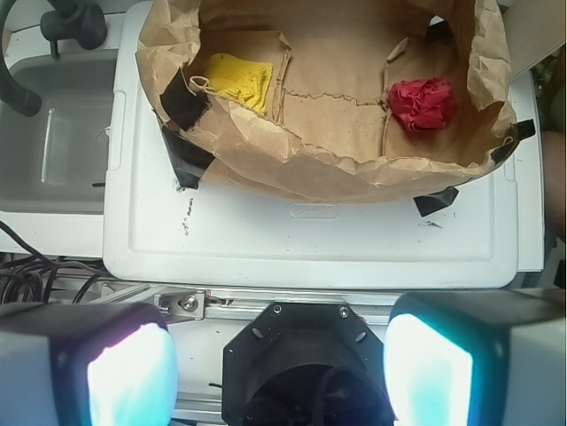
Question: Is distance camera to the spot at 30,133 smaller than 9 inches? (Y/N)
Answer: N

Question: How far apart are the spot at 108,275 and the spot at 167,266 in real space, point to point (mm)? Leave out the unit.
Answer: 66

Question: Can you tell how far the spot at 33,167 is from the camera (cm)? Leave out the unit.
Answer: 33.2

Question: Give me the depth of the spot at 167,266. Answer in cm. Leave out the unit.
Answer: 28.6

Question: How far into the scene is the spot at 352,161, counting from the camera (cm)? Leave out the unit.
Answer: 15.4

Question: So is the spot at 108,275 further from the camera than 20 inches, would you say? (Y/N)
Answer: N

